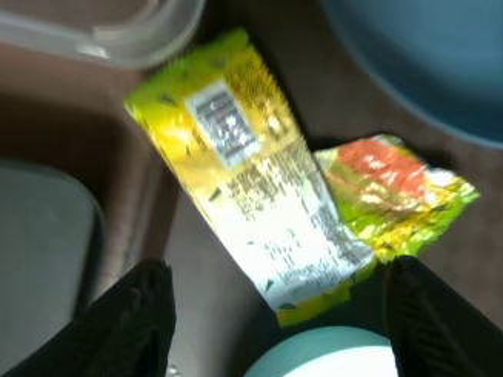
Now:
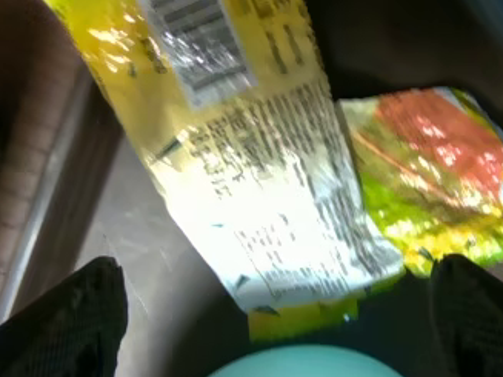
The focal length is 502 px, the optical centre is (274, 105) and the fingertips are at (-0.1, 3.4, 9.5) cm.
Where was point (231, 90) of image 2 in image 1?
[247, 153]
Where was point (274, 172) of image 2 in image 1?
[280, 200]
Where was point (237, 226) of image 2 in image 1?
[262, 242]
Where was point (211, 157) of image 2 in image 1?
[241, 197]
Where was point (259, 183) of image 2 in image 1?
[272, 209]
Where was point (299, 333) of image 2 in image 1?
[312, 317]
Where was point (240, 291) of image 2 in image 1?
[269, 293]
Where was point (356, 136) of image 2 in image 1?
[327, 174]
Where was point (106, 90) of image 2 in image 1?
[174, 164]
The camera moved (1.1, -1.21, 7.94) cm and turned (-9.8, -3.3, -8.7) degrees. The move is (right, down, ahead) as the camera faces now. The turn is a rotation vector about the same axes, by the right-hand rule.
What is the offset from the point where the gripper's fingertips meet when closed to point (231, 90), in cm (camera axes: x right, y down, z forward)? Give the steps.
Same point in image 1: (247, 153)
Lens distortion: small
Corrected for the turn = (247, 153) rotated by (9.8, 3.3, 8.7) degrees = (275, 65)
Shift in x = 275 - 231 = 44 px
Pixels from centre = 275 - 274 = 1 px
Depth = (focal length * move right - pixels from centre * move ahead) / shift = (502 * 1.1 - 1 * 7.94) / 44 = (552.2 - 7.94) / 44 = 544.26 / 44 = 12.4 cm
Right of the camera = (x - centre x) * depth / focal length = (231 - 274) * 12.4 / 502 = -1.1 cm
Down from the camera = (y - centre y) * depth / focal length = (90 - 105) * 12.4 / 502 = -0.4 cm
From the fingertips = (right, down, depth) - fingertips = (-1.1, -0.4, 12.4) - (-0.1, 3.4, 9.5) = (-1.0, -3.8, 2.9) cm
Between the fingers? no
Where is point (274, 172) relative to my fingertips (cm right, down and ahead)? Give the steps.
Same point in image 1: (280, 200)
Lens distortion: small
Corrected for the turn = (280, 200) rotated by (9.8, 3.3, 8.7) degrees = (301, 115)
Shift in y = 115 - 172 = -57 px
Pixels from centre = 115 - 105 = 10 px
Depth = (focal length * move down - pixels from centre * move ahead) / shift = (502 * (-1.21) - 10 * 7.94) / (-57) = (-607.42 - 79.4) / (-57) = -686.82 / (-57) = 12.0 cm
Right of the camera = (x - centre x) * depth / focal length = (274 - 274) * 12.0 / 502 = 0.0 cm
Down from the camera = (y - centre y) * depth / focal length = (172 - 105) * 12.0 / 502 = 1.6 cm
From the fingertips = (right, down, depth) - fingertips = (0.0, 1.6, 12.0) - (-0.1, 3.4, 9.5) = (0.1, -1.8, 2.5) cm
Between the fingers? no
